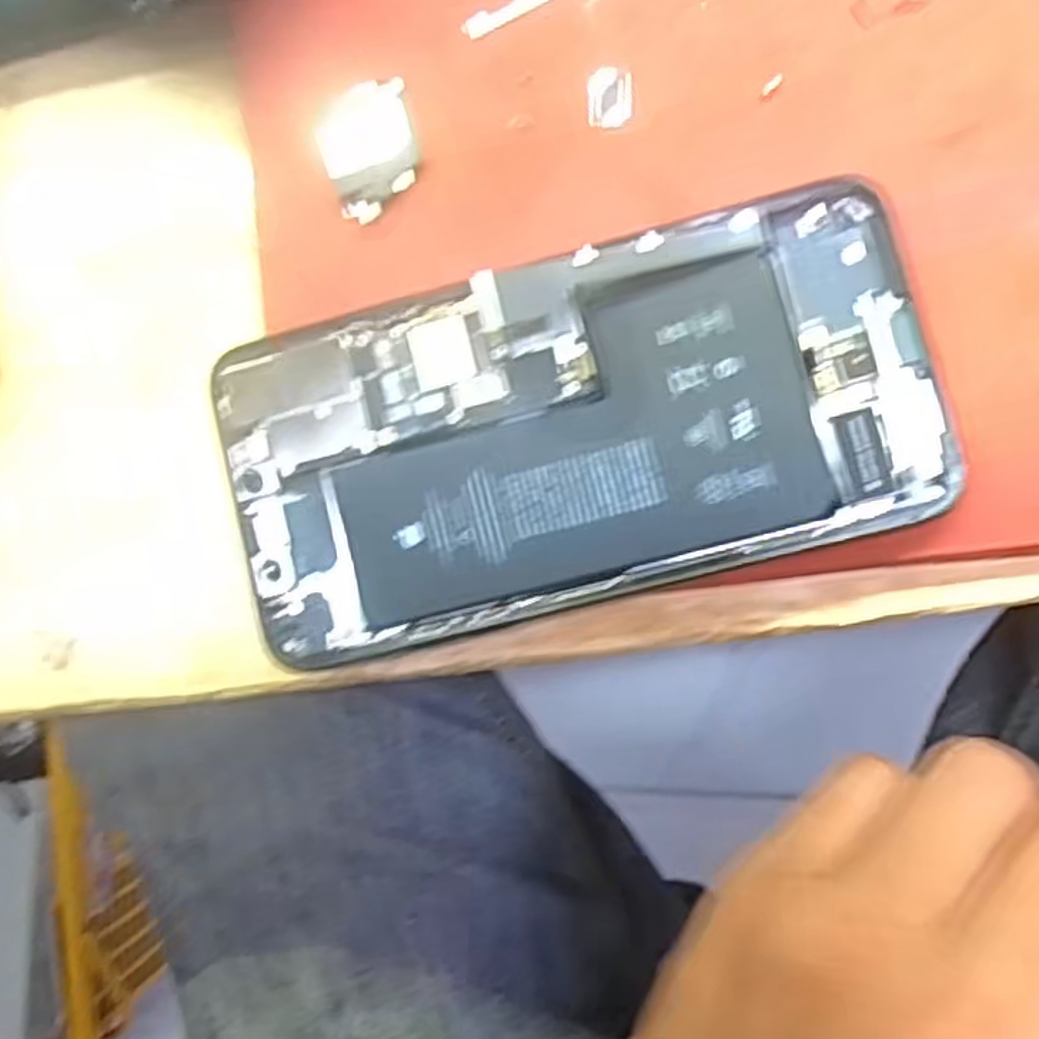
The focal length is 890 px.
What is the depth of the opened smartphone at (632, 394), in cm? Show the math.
Edges: (235, 512), (926, 342)
Real span parallel to the image plane ≈ 15.4 cm
Span in pixels = √((926 − 235)² + (512 − 342)²) = 712 px
Distance from the camera = focal length × real span / span in pixels = 890 × 15.4 / 712 = 19.2 cm
